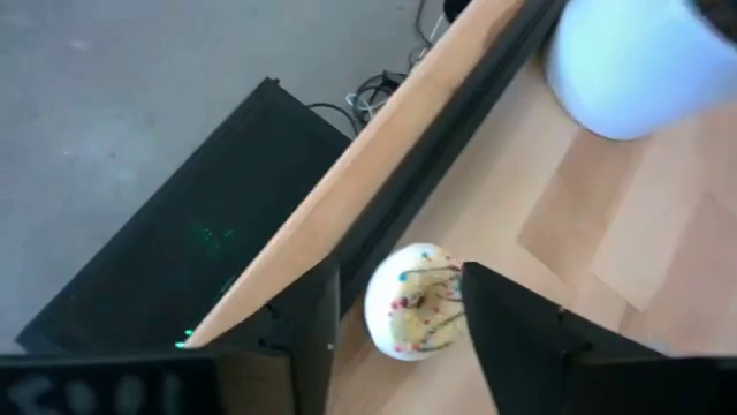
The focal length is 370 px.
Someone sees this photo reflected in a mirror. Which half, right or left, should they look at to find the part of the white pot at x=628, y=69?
Left.

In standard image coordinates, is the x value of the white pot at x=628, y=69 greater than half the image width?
Yes.

